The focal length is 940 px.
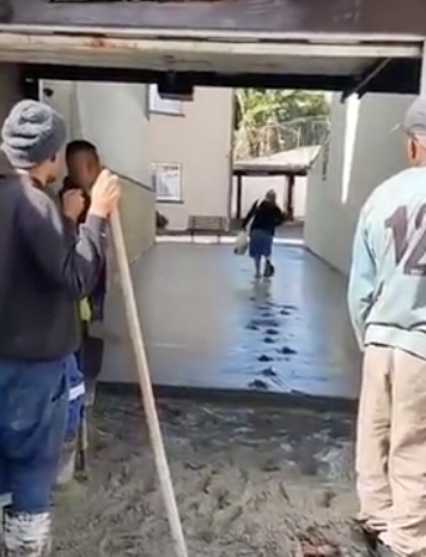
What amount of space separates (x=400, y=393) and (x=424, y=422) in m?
0.12

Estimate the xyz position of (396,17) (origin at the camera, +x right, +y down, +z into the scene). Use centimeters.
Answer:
(77, -110, 394)

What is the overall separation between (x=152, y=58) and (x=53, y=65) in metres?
1.05

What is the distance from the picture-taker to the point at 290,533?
12.1 ft

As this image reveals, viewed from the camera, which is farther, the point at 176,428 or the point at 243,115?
the point at 243,115

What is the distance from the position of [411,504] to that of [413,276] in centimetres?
76

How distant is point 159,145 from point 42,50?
68.0ft

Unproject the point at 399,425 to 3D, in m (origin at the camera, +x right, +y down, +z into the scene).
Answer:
(0.62, 0.49, 3.11)

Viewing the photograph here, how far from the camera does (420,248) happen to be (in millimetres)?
3034

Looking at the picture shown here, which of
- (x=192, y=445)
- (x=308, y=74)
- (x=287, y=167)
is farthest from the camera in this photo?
(x=287, y=167)

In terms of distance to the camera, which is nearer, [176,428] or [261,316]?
[176,428]

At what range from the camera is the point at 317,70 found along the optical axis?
5.94 meters

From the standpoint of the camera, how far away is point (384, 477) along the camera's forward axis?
331cm

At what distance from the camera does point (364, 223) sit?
10.6 ft

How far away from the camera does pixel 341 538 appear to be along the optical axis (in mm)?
3661

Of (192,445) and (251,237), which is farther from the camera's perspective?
(251,237)

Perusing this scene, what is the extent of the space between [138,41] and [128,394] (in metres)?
2.62

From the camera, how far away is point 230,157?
26059mm

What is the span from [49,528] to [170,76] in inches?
150

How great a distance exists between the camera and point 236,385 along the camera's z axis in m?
6.45

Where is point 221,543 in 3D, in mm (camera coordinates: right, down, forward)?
(34, 1011, 3563)

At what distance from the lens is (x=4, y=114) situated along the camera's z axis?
6.14m

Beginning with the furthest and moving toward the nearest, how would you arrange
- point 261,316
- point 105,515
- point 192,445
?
point 261,316 > point 192,445 > point 105,515
